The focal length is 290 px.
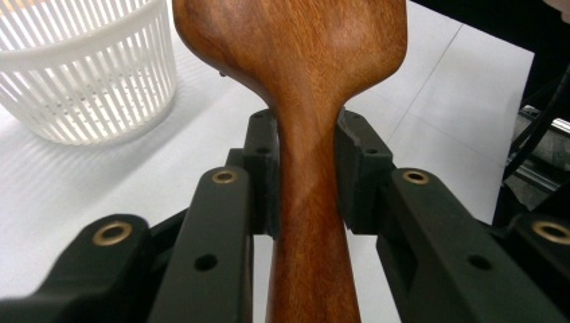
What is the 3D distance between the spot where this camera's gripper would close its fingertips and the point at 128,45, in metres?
0.15

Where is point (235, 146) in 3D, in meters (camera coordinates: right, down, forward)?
(-0.042, -0.014, 0.251)

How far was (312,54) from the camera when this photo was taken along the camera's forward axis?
0.288ft

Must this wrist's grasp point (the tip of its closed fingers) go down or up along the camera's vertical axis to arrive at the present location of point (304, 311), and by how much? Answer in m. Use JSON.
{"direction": "down", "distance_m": 0.043}

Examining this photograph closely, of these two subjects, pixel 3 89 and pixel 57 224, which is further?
pixel 57 224

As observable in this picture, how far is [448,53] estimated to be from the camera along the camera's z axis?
38.9 cm

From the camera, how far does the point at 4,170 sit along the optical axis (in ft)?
0.69

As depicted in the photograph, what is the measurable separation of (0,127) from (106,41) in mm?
140

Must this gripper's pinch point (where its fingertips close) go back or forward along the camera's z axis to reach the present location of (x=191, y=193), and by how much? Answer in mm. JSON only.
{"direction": "forward", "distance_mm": 115}

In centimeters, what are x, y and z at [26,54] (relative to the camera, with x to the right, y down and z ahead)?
(-13.7, -5.7, 15.3)

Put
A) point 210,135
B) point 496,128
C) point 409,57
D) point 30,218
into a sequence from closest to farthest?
point 30,218, point 210,135, point 496,128, point 409,57

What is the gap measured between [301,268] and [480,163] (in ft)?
0.92

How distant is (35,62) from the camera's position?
15.8 cm

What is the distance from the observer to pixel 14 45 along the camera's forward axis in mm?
248

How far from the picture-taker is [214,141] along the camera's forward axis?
0.25 meters

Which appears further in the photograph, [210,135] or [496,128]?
[496,128]

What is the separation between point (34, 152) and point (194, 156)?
118 millimetres

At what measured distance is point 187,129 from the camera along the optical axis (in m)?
0.25

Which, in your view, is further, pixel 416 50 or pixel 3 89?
pixel 416 50

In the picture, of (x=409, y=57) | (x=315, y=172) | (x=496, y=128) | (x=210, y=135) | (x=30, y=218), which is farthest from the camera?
(x=409, y=57)

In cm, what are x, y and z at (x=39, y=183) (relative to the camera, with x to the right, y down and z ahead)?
(-17.7, 1.6, 20.8)

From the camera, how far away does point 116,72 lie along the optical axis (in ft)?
0.62

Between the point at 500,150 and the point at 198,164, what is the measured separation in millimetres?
300

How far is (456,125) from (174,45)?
31.5cm

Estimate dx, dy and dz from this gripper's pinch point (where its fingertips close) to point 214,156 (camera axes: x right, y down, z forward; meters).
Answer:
(-0.064, 0.001, 0.135)

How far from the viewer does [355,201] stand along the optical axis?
0.08 meters

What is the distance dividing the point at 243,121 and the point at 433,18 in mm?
365
